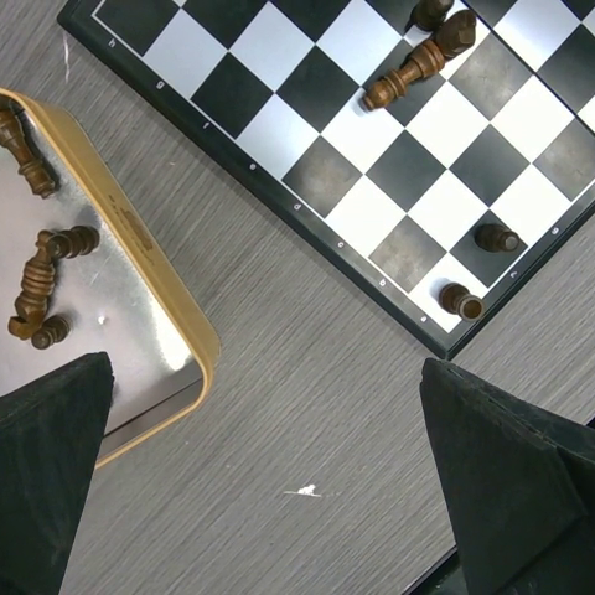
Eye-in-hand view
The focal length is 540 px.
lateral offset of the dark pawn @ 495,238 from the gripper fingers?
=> 0.119m to the right.
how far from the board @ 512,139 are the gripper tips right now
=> Roughly 0.212m.
